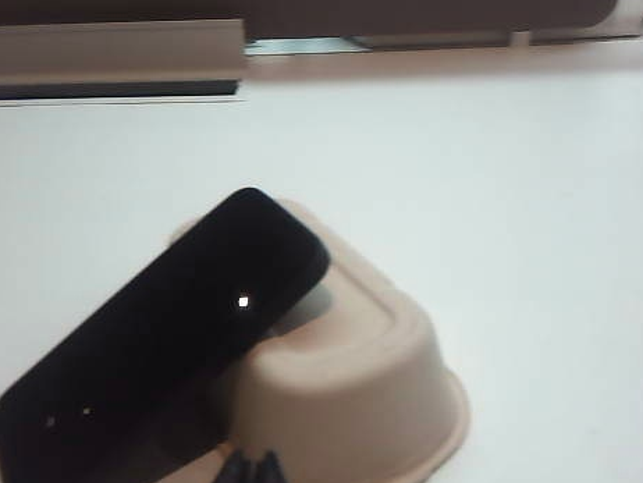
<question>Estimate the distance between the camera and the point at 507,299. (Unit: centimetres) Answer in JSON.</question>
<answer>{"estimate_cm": 36.0}</answer>
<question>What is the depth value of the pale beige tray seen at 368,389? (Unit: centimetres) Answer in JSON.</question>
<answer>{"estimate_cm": 25.0}</answer>
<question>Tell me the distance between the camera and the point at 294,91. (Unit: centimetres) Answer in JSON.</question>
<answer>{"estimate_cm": 67.3}</answer>
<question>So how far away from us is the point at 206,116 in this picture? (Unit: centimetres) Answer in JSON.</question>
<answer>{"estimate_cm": 61.9}</answer>
